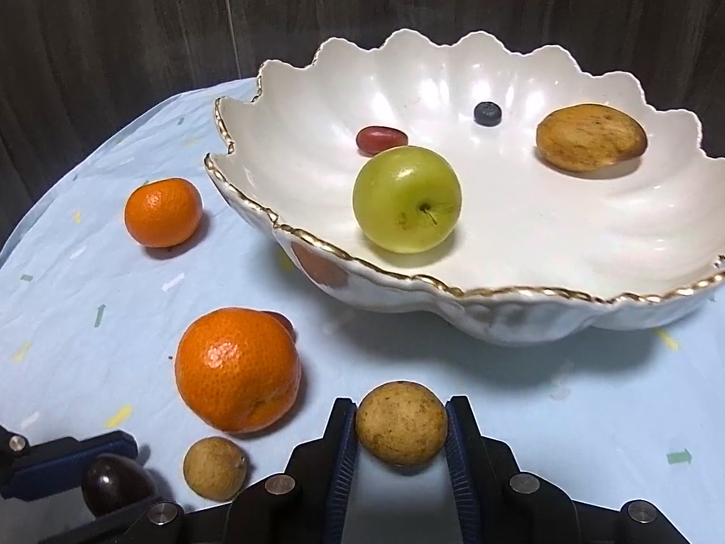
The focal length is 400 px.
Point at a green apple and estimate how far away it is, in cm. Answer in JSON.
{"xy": [407, 200], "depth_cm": 15.7}
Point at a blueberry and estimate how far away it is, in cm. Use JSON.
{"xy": [488, 113], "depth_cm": 26.9}
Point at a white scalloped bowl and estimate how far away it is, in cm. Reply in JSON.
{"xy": [716, 222], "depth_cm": 14.7}
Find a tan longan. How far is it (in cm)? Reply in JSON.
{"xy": [402, 432], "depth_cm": 10.6}
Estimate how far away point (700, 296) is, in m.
0.098
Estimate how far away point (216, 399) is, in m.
0.114
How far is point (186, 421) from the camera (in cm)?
13.7
